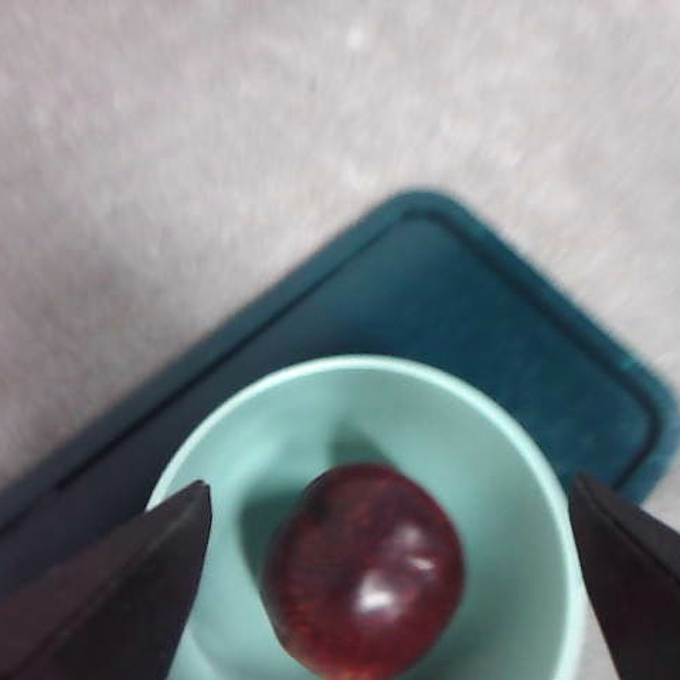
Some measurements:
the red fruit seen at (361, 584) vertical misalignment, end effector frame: 5 centimetres down.
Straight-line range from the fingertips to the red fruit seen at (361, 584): 6 centimetres.
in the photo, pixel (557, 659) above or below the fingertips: Below.
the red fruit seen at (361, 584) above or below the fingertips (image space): Below.
